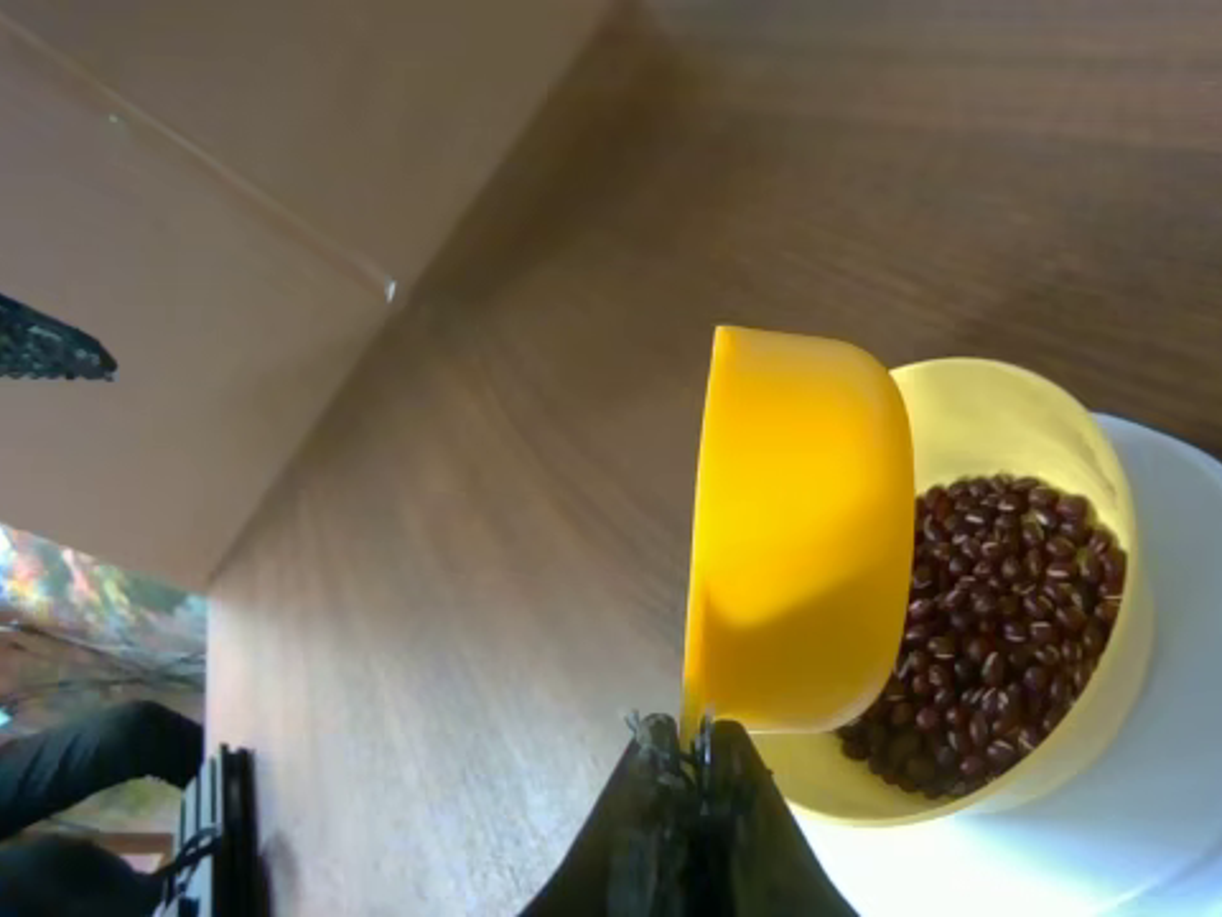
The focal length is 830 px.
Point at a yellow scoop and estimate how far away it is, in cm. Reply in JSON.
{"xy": [803, 508], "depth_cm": 11.2}
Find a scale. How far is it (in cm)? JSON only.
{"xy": [1172, 831], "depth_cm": 17.7}
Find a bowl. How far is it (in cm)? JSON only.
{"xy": [996, 421], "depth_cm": 22.3}
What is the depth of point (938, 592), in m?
0.232
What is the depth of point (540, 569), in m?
0.462
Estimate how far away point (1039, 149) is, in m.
0.354
